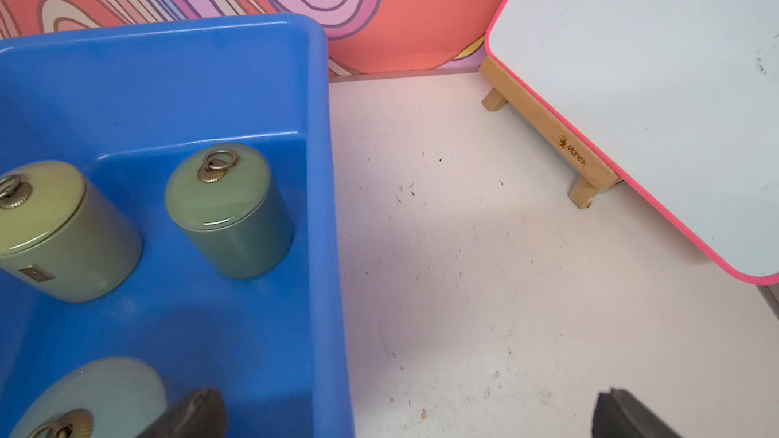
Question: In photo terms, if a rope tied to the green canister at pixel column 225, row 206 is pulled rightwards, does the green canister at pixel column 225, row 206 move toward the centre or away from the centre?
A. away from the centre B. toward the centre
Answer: B

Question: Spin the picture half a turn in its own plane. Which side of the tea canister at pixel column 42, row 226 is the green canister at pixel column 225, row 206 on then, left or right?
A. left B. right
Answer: A

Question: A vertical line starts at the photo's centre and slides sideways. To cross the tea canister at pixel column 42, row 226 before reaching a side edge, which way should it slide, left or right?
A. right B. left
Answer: B

